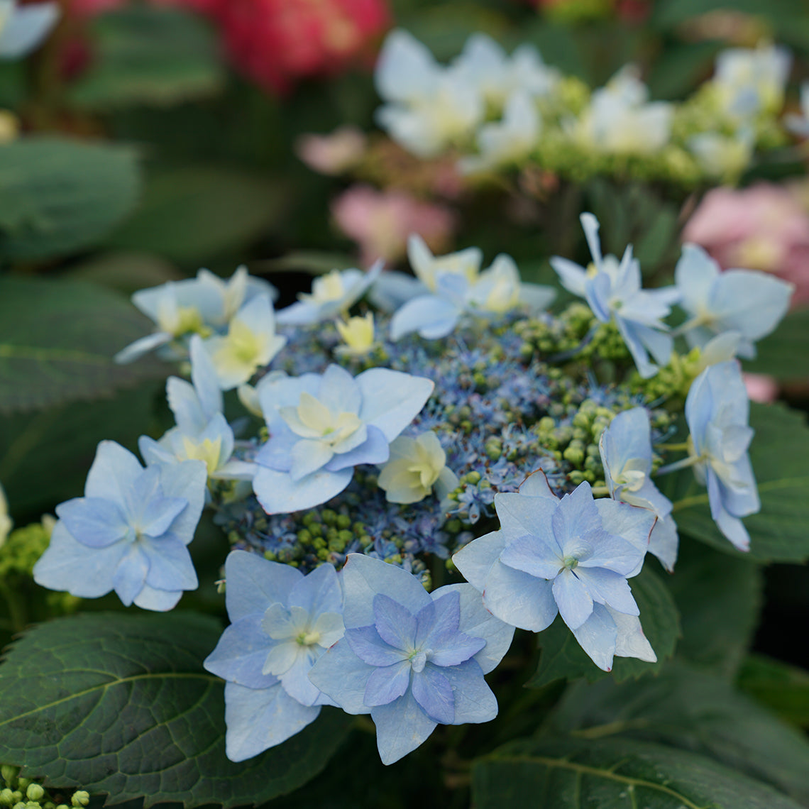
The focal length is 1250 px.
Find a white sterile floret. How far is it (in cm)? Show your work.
Location: (192, 307)
Opposite edges: (115, 356), (267, 282)
Span in the image = √((267 - 115)² + (356 - 282)²) = 169 px
Physical span ≈ 4.6 cm
Distance = focal length × physical span / span in the image = 1250 × 4.6 / 169 = 34.0 cm
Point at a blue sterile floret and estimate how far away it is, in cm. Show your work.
Location: (273, 649)
Opposite edges: (254, 755), (288, 565)
Span in the image = √((288 - 254)² + (755 - 565)²) = 193 px
Physical span ≈ 4.3 cm
Distance = focal length × physical span / span in the image = 1250 × 4.3 / 193 = 27.8 cm
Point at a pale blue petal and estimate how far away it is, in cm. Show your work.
Location: (299, 490)
Opposite edges: (255, 493), (350, 481)
Span in the image = √((350 - 255)² + (493 - 481)²) = 96 px
Physical span ≈ 2.2 cm
Distance = focal length × physical span / span in the image = 1250 × 2.2 / 96 = 28.6 cm
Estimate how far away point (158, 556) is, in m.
0.288
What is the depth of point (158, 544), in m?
0.288
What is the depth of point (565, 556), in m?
0.265
